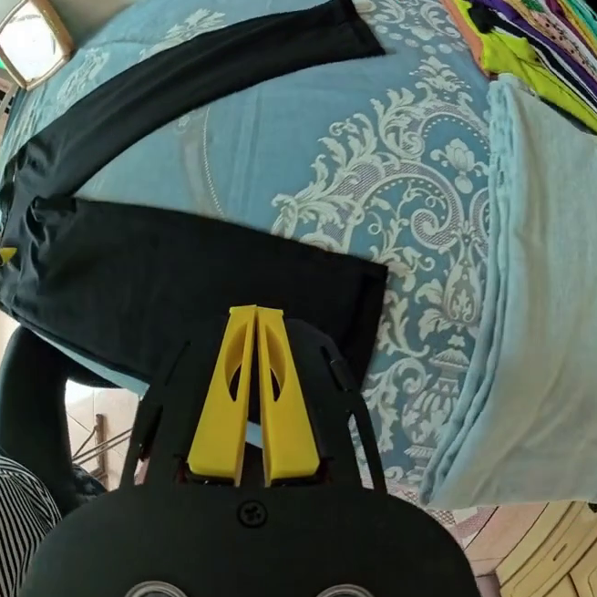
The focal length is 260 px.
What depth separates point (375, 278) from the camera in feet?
0.69

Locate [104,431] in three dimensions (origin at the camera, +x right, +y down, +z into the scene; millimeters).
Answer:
(-887, 618, 856)

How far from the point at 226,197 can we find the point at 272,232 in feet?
0.21

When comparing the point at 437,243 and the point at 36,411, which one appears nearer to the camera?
the point at 437,243

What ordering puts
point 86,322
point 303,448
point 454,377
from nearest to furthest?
point 303,448 < point 454,377 < point 86,322

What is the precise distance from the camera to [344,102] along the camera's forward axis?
0.752 feet

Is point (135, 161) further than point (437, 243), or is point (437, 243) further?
point (135, 161)

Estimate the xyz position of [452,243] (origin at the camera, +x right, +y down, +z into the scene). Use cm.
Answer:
(13.8, -4.9, 20.7)

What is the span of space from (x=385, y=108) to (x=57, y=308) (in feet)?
1.66

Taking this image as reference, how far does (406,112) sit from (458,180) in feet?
0.29

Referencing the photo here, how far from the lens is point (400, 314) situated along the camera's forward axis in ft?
0.69

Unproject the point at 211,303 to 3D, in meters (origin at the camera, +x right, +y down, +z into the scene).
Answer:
(-0.083, 0.004, 0.235)

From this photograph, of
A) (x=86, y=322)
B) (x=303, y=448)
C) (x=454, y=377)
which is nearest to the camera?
(x=303, y=448)

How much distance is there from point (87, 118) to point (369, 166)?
505 millimetres

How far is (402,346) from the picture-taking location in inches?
8.17

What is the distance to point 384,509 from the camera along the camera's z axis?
4.5 centimetres

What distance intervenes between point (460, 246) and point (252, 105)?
0.26m

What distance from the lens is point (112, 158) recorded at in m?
0.28

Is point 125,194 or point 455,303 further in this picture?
point 125,194

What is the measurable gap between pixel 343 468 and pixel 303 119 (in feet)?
0.96

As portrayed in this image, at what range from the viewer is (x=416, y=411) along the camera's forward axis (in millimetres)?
201

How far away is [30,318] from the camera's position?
0.29 meters

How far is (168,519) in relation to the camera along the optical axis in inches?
1.39
